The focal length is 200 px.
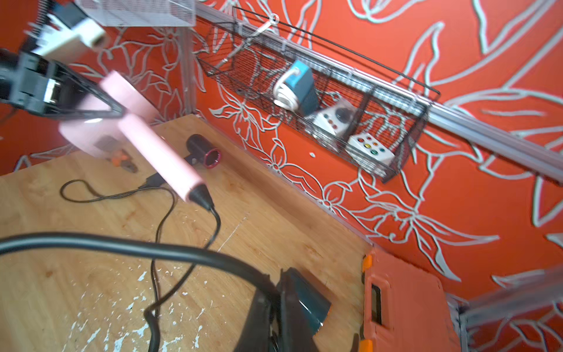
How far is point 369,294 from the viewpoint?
47.5cm

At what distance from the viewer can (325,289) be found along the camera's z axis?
1.630ft

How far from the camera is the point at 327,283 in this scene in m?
0.509

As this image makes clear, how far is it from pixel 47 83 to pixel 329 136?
43.1 cm

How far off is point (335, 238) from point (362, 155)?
0.978 ft

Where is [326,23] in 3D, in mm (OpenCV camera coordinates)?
(122, -329, 468)

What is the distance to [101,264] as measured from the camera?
435 mm

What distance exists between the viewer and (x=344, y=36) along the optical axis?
0.458 m

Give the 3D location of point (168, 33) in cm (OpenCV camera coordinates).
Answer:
(-39.4, -47.2, 72.4)

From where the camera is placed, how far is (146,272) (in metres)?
0.442

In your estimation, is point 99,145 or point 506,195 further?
point 506,195

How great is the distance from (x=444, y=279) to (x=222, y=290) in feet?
2.031

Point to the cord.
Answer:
(122, 245)

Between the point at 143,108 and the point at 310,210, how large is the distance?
1.733 ft

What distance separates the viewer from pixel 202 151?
2.157 ft

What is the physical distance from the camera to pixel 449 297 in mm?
574

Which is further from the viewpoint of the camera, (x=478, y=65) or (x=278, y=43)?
(x=278, y=43)

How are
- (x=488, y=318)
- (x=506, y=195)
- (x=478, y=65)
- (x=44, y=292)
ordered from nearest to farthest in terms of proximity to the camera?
(x=478, y=65) < (x=44, y=292) < (x=506, y=195) < (x=488, y=318)
